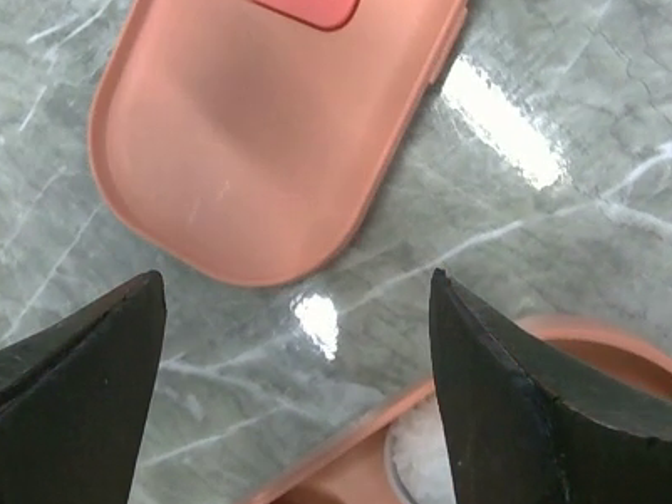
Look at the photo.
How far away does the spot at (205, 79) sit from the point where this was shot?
Close to 22.0 centimetres.
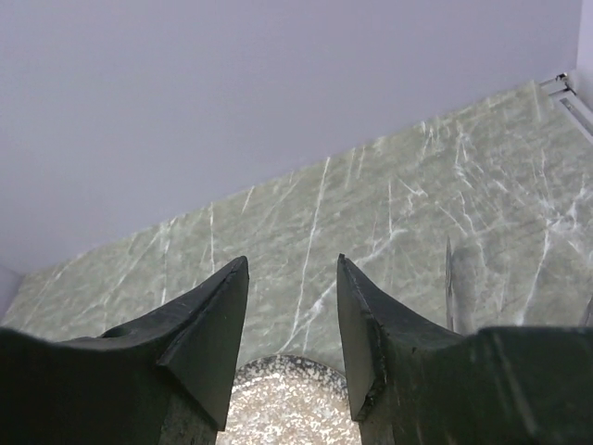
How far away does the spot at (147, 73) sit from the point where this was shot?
Close to 50.8 centimetres.
